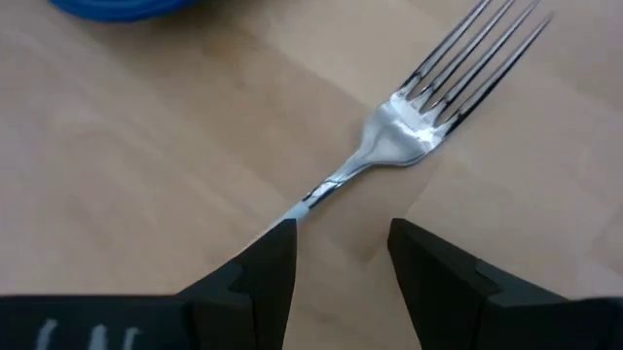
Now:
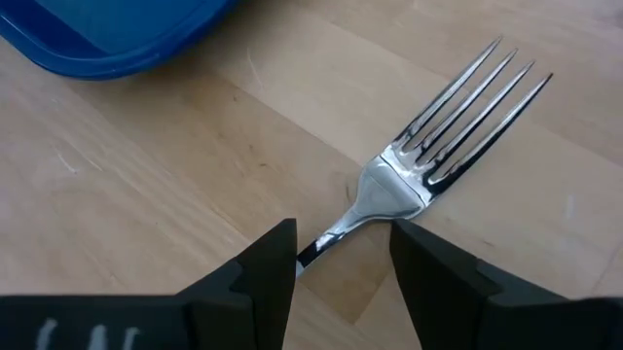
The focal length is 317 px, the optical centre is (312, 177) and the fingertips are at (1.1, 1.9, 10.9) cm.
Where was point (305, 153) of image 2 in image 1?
[317, 99]
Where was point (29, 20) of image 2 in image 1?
out of view
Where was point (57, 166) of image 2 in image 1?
[75, 110]
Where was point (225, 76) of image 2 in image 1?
[242, 26]
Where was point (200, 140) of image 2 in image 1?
[216, 88]
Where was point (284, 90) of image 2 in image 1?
[300, 39]
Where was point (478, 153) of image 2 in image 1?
[479, 99]
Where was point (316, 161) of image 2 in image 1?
[327, 108]
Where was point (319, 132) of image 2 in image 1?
[331, 79]
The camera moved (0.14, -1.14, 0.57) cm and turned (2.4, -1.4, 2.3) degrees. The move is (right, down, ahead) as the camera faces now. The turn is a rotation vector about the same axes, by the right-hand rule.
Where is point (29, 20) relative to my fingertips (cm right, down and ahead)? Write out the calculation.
Same point in image 1: out of view, so can't triangulate
Depth by eye ≈ 15.6 cm
Right of the camera ≈ -14.1 cm
Down from the camera ≈ -7.8 cm
From the fingertips = (right, down, depth) - fingertips = (-14.1, -7.8, 15.6) - (1.1, 1.9, 10.9) = (-15.2, -9.7, 4.7) cm
Between the fingers? no
